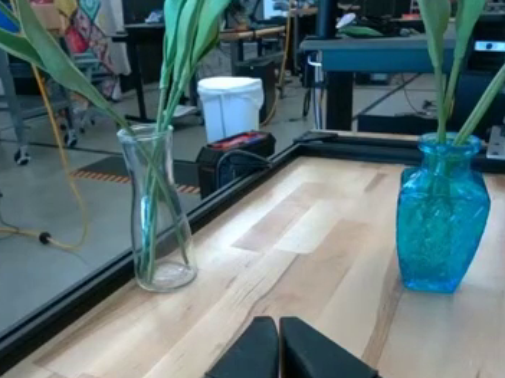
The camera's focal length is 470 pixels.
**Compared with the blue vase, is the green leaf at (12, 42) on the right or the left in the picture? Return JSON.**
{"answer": "left"}

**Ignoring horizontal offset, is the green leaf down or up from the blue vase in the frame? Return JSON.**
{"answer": "up"}

